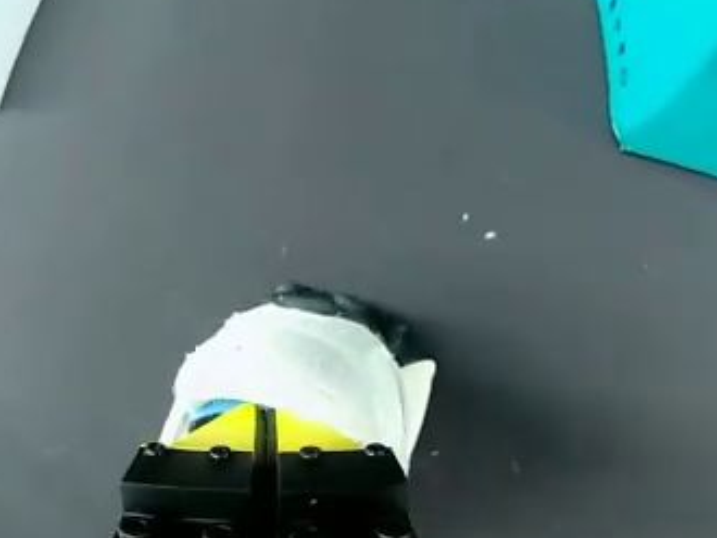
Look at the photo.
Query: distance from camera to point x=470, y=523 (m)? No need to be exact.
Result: 0.19 m
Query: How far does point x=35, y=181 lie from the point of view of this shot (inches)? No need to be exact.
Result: 9 in
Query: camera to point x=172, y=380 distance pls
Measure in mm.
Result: 213 mm
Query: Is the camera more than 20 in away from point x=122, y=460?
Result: No
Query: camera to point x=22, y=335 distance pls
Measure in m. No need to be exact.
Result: 0.22 m
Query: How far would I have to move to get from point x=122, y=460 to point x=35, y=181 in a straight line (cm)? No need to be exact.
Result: 18 cm
